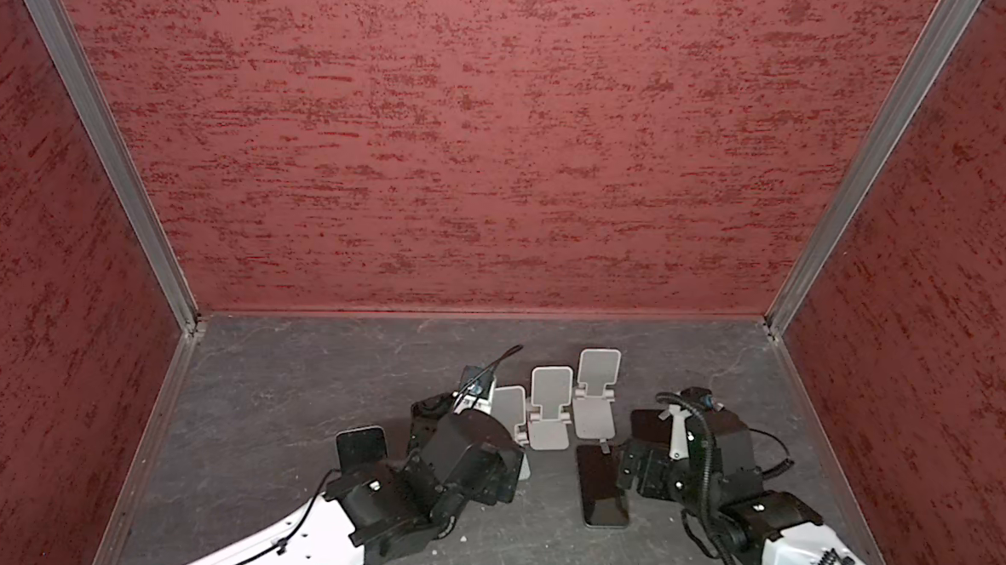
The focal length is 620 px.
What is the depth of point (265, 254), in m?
1.149
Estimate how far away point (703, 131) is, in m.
0.957
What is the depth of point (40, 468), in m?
0.837
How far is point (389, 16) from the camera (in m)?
0.825
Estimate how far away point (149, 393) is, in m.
1.146
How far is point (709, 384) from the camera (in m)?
1.134
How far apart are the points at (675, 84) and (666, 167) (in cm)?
13.8
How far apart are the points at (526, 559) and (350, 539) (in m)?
0.489
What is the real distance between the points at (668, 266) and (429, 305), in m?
0.469
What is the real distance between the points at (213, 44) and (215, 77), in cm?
4.7
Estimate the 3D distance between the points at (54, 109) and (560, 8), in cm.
71.0
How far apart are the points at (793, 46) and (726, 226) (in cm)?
30.7
